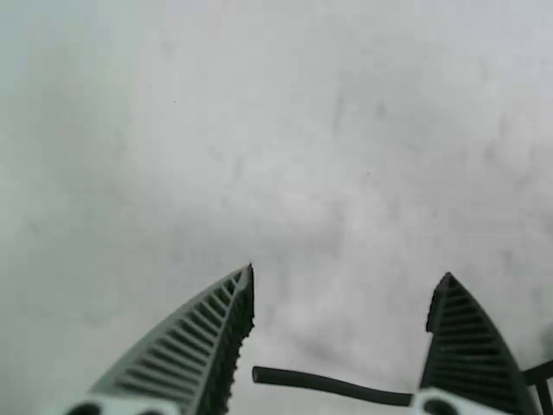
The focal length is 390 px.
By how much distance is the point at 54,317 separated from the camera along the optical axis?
6.29 inches

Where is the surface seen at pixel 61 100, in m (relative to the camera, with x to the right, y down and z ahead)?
(-0.088, -0.044, 0.169)

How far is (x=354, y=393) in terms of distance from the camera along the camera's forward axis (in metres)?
0.148

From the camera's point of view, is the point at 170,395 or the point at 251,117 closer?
the point at 170,395

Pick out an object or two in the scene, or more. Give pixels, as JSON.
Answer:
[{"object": "thin black cable", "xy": [328, 384]}]

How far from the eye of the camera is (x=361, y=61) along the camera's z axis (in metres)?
0.159

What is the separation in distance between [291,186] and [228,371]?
79 millimetres

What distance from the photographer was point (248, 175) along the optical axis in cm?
15.9

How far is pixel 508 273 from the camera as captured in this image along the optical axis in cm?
14.8

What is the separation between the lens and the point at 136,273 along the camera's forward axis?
0.159 m

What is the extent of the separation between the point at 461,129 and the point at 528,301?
2.72 inches

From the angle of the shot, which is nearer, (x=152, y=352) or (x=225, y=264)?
(x=152, y=352)

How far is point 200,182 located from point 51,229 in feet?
0.213

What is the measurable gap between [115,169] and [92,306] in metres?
0.056

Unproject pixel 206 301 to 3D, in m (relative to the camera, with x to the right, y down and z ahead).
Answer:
(-0.016, 0.027, 0.106)

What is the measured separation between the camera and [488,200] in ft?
0.495

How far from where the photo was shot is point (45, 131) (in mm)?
168
